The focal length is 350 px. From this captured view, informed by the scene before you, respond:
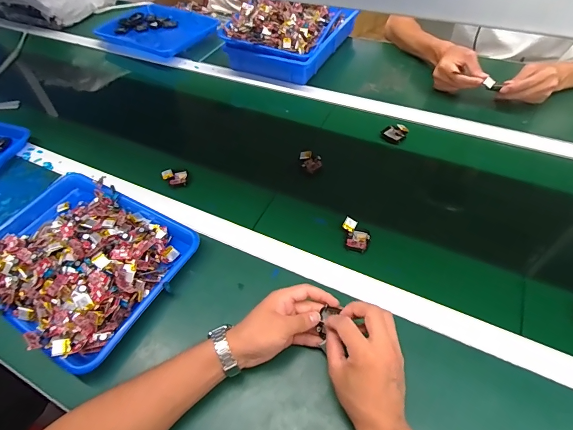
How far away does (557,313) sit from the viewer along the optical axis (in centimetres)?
47.8

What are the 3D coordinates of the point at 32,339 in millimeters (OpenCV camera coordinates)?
(-333, 163, 446)

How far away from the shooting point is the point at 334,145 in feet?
4.049

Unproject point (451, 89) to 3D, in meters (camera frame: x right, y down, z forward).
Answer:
(0.353, -0.271, 0.759)

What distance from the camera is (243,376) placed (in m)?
0.432

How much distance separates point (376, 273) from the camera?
54.2cm

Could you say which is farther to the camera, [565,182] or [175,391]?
[565,182]

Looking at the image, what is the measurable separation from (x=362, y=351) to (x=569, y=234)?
703 millimetres

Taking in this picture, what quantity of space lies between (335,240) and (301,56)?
47.2cm

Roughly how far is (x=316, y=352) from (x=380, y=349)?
114 mm

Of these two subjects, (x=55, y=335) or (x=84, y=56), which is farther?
(x=84, y=56)

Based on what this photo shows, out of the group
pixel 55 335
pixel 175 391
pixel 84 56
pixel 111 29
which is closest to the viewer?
pixel 175 391

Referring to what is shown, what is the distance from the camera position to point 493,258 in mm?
1028

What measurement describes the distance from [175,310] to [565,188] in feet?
2.722

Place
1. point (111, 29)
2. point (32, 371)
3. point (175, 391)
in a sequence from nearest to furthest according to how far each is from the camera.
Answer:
1. point (175, 391)
2. point (32, 371)
3. point (111, 29)

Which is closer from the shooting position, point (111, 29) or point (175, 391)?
point (175, 391)

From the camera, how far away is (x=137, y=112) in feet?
4.690

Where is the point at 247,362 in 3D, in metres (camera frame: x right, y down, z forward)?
(-0.048, 0.178, 0.419)

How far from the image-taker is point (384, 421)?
35.0 centimetres

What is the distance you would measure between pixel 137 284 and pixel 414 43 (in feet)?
2.666

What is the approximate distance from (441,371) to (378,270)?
159mm

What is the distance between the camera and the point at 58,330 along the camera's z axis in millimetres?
452

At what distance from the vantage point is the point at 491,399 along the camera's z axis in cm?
41.5
